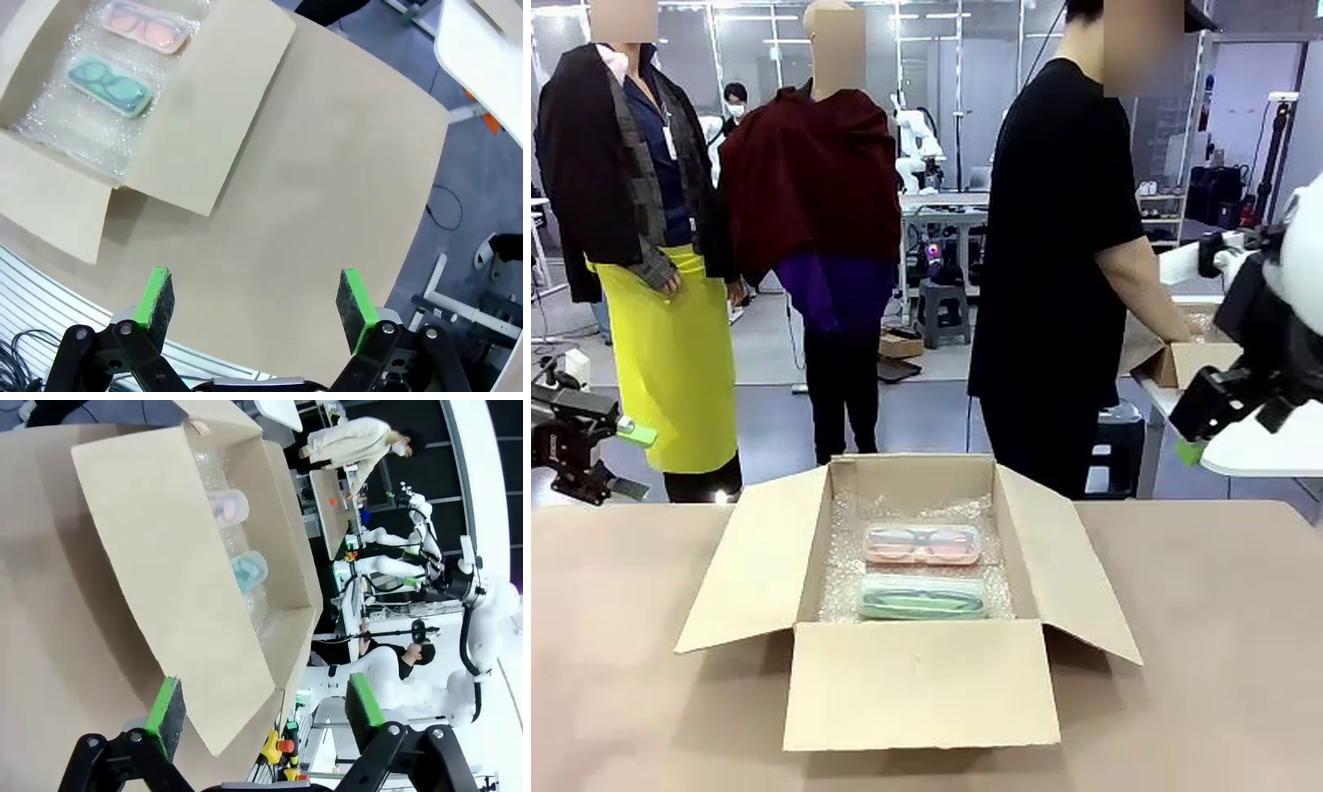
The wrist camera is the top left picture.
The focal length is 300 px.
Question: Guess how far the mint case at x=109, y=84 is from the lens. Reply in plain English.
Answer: Roughly 15.5 inches.

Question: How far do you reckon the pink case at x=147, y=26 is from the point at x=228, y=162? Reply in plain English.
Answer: I'd say 10.4 inches.

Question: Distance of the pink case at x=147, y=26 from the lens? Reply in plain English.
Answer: I'd estimate 15.4 inches.

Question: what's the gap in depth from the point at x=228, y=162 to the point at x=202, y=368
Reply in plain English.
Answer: That's about 7.5 inches.

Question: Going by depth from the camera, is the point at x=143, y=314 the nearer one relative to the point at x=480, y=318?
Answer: yes

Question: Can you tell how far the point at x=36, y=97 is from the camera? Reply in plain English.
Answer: It's 14.6 inches away.

